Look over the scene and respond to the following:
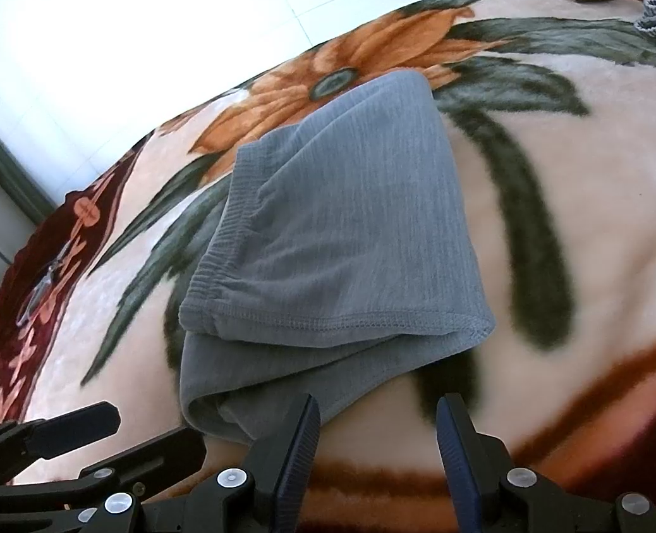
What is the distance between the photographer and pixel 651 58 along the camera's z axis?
22.2cm

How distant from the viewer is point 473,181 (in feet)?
0.69

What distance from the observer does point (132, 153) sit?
0.80 m

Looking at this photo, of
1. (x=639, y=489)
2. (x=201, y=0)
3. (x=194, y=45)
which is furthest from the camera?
(x=194, y=45)

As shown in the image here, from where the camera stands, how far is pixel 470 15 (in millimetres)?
477

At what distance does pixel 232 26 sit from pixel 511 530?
92.2cm

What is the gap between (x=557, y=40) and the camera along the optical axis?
12.40 inches

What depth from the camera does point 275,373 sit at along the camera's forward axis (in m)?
0.18

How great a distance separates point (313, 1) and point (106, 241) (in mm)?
624

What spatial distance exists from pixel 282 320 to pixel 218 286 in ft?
0.16

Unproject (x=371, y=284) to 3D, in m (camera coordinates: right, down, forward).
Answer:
(0.018, 0.008, 0.164)

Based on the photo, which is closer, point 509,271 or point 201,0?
point 509,271

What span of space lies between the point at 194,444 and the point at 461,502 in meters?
0.11

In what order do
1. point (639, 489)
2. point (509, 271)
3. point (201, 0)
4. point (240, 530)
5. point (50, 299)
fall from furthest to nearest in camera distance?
point (201, 0) → point (50, 299) → point (509, 271) → point (639, 489) → point (240, 530)

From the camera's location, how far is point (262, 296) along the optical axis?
17.8 centimetres

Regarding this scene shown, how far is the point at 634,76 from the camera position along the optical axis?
0.689ft

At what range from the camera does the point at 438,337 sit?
6.02 inches

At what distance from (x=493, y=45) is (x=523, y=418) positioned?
1.368ft

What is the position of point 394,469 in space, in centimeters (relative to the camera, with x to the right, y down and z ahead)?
(2.6, 8.6, 14.7)

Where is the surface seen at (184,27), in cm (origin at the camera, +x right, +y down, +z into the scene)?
(-33.5, -53.5, 71.0)

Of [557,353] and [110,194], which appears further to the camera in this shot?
[110,194]

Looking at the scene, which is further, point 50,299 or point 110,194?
point 110,194

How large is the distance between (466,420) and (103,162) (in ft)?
3.62
